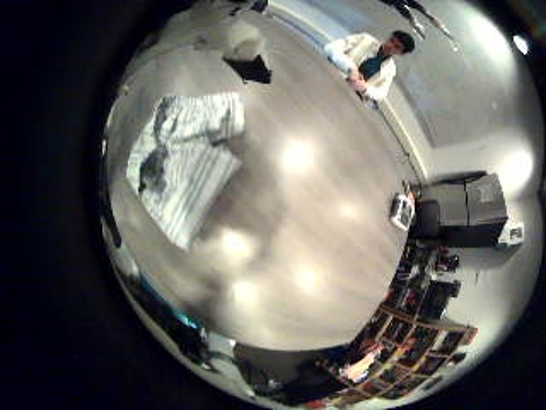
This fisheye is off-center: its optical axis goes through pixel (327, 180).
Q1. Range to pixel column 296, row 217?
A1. 340 millimeters.

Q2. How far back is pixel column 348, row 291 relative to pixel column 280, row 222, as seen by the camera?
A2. 75 millimeters.

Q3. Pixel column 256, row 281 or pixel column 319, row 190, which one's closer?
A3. Pixel column 256, row 281.

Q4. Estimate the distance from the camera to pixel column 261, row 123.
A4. 326 millimeters.

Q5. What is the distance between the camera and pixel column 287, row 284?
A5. 285 millimeters.

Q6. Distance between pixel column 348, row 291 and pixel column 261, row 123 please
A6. 650 millimeters.

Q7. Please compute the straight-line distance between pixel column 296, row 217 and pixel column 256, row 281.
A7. 203 millimeters.

